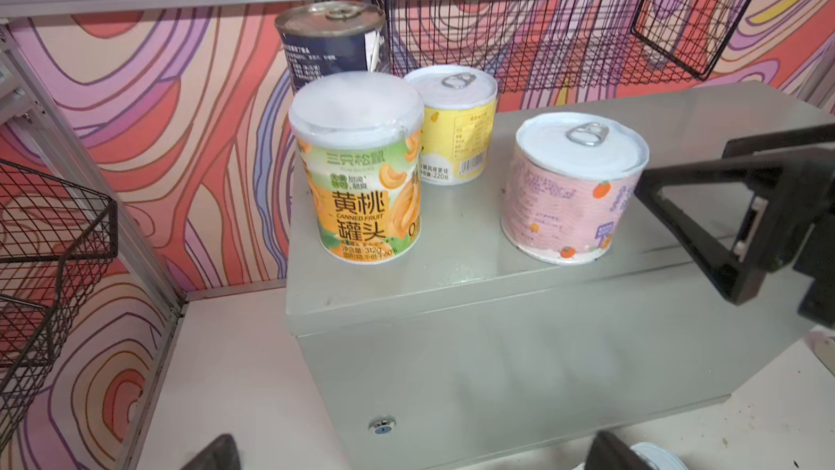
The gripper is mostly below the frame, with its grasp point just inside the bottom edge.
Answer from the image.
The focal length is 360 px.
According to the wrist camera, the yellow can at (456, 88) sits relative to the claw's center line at 7.0 cm up.
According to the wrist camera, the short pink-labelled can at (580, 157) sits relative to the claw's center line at 4.1 cm up.
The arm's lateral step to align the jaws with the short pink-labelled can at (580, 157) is 10.0 cm right.
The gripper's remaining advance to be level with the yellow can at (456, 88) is 23.8 cm.
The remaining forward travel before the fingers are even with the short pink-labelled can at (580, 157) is 14.6 cm.
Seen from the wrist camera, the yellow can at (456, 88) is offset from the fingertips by 3.8 cm right.
